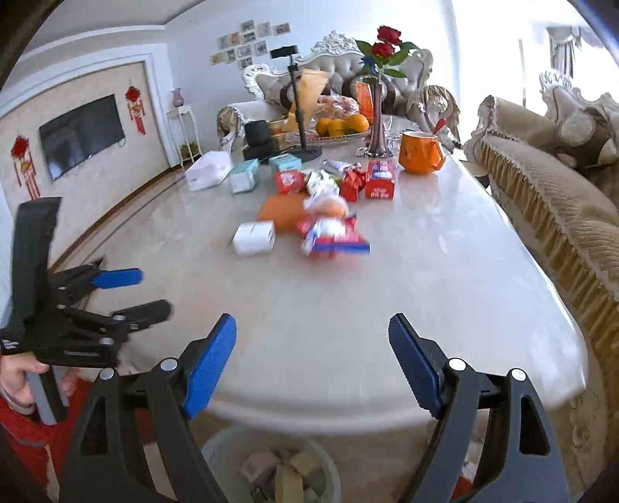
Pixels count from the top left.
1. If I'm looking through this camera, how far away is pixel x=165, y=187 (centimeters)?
That's 255.5cm.
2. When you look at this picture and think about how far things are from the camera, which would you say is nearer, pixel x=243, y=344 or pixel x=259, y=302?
It looks like pixel x=243, y=344 is nearer.
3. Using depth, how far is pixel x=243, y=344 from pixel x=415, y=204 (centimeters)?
Around 31.2cm, point to point.
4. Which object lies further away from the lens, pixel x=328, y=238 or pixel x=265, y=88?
Pixel x=265, y=88 is further away.
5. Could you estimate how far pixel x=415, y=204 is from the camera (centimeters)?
I'd estimate 34.4cm.
